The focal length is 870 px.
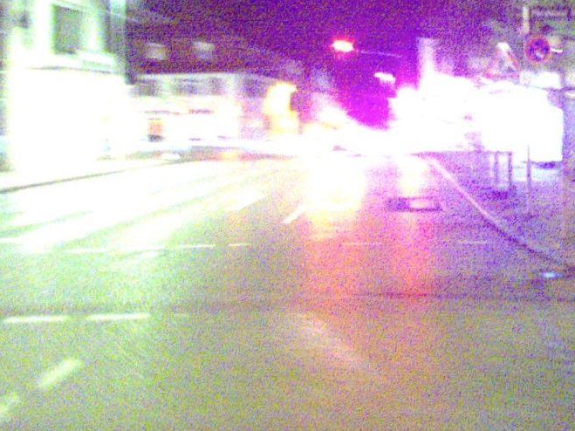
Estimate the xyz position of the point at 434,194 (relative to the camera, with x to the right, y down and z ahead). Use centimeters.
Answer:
(306, -41, 1785)

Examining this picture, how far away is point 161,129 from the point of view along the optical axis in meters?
72.7

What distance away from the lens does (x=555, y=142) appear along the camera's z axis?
2599 cm

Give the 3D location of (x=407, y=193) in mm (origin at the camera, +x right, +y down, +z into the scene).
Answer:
(2592, -467, 18639)

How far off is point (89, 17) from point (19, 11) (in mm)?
6894

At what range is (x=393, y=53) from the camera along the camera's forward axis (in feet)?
168

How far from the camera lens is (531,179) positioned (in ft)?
65.1

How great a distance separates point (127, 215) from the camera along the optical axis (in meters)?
16.3

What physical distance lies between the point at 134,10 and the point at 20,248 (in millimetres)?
31817

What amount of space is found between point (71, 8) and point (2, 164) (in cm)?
881

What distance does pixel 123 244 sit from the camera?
11.8 m

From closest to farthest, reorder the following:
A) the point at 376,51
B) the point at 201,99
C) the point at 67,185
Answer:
the point at 67,185, the point at 376,51, the point at 201,99

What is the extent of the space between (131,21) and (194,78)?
2571cm

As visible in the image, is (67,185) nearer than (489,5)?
Yes

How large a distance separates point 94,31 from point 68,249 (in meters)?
31.0

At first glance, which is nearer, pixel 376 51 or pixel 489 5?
pixel 489 5

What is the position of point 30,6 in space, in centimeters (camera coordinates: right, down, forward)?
(-990, -792, 3463)

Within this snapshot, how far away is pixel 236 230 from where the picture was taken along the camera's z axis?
12487 mm

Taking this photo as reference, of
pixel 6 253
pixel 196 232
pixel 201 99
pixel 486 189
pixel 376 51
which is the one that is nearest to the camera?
pixel 6 253

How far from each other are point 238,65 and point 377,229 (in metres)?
59.9

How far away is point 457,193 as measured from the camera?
18.1 m

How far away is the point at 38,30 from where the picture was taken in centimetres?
3525

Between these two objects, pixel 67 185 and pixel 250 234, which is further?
pixel 67 185
